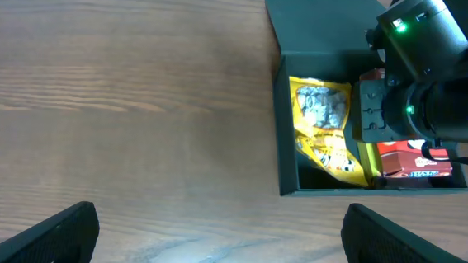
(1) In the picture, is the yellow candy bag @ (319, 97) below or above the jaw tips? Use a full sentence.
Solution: In the picture, the yellow candy bag @ (319, 97) is above the jaw tips.
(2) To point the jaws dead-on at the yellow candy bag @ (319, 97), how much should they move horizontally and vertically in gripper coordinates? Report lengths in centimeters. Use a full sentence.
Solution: It's 14.4 cm right and 6.3 cm down in the gripper's frame.
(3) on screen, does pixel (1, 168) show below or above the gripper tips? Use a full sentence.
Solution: In the frame, pixel (1, 168) is above the gripper tips.
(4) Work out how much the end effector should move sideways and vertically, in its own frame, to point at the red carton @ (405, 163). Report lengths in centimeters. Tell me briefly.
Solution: Move 21.7 cm right and 10.5 cm down.
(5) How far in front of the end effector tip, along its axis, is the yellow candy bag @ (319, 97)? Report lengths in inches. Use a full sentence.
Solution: The forward offset of the yellow candy bag @ (319, 97) from the gripper's fingertips along the gripper's pointing direction is 11.4 in.
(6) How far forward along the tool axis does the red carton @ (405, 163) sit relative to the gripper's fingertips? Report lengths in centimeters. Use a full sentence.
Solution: In the pointing direction, the distance still to close between the jaws and the red carton @ (405, 163) is 18.5 cm.
